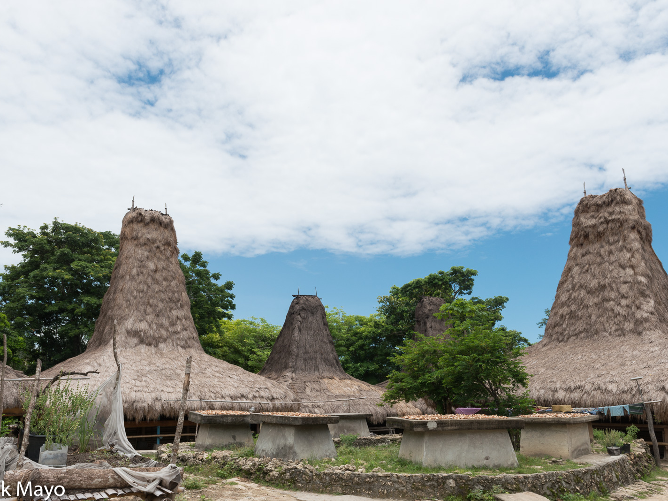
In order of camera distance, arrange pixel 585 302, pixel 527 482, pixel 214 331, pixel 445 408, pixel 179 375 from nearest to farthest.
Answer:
pixel 527 482 < pixel 445 408 < pixel 179 375 < pixel 585 302 < pixel 214 331

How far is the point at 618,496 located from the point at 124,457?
30.0 ft

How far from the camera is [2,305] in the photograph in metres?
22.4

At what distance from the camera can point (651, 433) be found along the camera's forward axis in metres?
13.1

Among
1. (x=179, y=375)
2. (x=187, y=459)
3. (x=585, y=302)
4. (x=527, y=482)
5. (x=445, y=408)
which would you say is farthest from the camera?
(x=585, y=302)

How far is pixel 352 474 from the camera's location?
8450 mm

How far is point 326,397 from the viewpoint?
776 inches

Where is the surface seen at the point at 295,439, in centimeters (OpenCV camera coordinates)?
(-74, 365, 969)

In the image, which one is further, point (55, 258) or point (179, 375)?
point (55, 258)

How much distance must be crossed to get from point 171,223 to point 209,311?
5951 millimetres

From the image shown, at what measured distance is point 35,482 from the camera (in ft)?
18.7

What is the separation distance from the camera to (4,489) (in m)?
5.63

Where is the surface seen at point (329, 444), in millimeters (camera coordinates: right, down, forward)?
(-102, 3915, 10139)

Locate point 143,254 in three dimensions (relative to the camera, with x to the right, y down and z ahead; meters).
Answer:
(-7.61, 0.16, 20.04)

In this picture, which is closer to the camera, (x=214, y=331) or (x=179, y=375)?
(x=179, y=375)

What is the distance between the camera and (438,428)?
8516 millimetres

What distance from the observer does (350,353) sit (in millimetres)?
30030

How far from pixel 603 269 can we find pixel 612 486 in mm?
12265

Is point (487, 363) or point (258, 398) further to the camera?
point (258, 398)

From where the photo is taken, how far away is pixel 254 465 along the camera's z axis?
9.69 meters

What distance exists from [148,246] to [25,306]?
7030 millimetres

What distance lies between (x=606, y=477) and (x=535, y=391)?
7.73 m

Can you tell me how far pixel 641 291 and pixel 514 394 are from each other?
8.53 m
